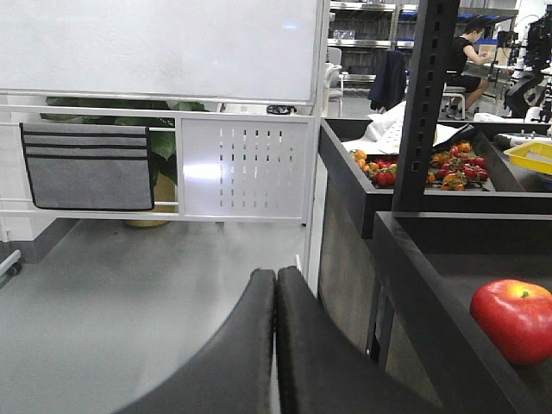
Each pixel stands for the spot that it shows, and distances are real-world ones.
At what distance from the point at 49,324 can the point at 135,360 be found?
0.392m

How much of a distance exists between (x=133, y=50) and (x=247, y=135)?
0.428 metres

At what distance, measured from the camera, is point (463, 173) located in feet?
3.626

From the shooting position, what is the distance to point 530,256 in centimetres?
76.0

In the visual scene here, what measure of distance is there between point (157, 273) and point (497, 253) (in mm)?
1481

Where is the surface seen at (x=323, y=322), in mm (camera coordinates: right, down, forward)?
(10, 26, 88)

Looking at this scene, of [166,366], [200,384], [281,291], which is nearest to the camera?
[200,384]

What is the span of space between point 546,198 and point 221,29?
3.168 feet

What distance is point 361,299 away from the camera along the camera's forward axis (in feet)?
3.407

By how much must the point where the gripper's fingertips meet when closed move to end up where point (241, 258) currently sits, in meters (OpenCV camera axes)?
(-0.155, 0.277, 1.935)

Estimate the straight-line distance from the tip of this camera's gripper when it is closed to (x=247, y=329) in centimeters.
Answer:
3.7

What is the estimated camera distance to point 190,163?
143.4cm

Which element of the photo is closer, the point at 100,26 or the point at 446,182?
the point at 446,182

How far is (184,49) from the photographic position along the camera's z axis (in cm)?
129.9

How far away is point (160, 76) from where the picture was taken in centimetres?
132.3

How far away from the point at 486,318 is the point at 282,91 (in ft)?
3.299

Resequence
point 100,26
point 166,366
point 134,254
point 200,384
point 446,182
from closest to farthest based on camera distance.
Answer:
point 200,384 → point 446,182 → point 100,26 → point 166,366 → point 134,254

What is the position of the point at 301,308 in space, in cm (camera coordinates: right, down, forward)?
(0.6, 2.5, 9.3)

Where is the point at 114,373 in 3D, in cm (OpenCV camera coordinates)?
(-49.8, 55.9, 134.1)

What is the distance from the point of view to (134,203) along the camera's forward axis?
1.465 meters

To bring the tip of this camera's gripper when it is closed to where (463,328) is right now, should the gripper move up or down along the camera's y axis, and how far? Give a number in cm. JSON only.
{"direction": "down", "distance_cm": 11.0}

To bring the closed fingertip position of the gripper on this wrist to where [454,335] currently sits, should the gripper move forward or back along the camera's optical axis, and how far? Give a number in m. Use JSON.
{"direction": "forward", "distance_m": 0.339}

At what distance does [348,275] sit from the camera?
1.167 metres

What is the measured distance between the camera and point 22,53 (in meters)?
1.288

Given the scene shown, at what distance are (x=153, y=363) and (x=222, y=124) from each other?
0.806 meters

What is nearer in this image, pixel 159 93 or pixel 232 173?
pixel 159 93
